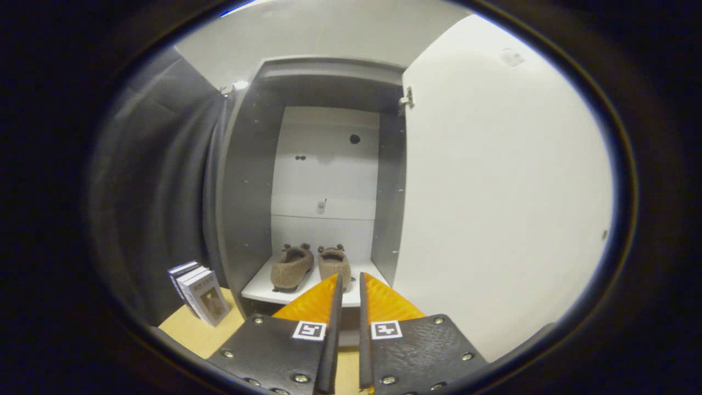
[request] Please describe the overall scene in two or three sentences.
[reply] A tall grey cabinet stands open with its white door swung to the right, and a pair of brown slippers rests on a white shelf inside. Dark fabric hangs to the left, above a light wooden surface holding a few book-like items. A gripper with orange and black fingers extends into view from the bottom.
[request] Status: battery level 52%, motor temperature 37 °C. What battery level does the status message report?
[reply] The reported battery level is 52%.
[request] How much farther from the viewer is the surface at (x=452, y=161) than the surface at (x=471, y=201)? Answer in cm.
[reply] 3.4 centimetres
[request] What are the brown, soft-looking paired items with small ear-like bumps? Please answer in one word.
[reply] Slippers
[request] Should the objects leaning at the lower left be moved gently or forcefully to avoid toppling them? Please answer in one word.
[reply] Gently
